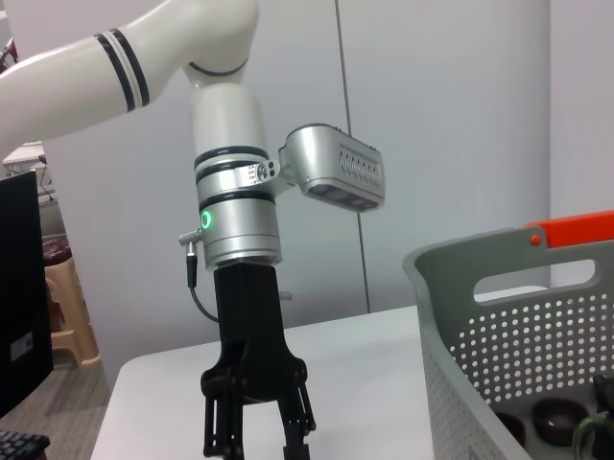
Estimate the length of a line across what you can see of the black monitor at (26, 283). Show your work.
True span: about 35.3 cm
Endpoints: (26, 173), (26, 396)
Span in pixels = 396 - 173 = 223 px
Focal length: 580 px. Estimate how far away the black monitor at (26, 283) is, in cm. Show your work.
Depth = focal length * true span / span in pixels = 580 * 35.3 / 223 = 91.8 cm
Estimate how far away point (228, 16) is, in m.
0.453
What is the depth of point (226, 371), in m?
0.412
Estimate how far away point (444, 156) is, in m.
0.777
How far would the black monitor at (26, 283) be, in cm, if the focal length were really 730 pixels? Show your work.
Depth = focal length * true span / span in pixels = 730 * 35.3 / 223 = 115.6 cm
